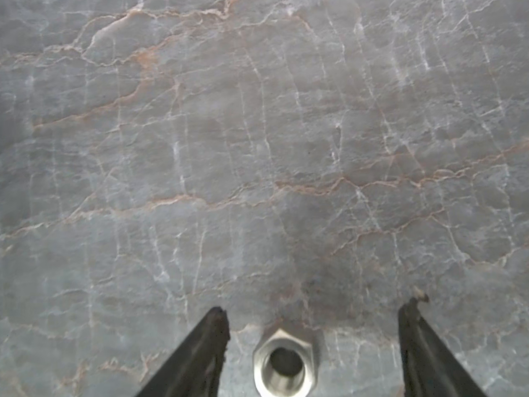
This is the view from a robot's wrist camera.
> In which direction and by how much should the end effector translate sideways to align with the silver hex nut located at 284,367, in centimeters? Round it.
left: 1 centimetre
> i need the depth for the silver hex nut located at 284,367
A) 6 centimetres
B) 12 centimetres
B
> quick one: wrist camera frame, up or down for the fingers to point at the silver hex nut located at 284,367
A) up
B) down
B
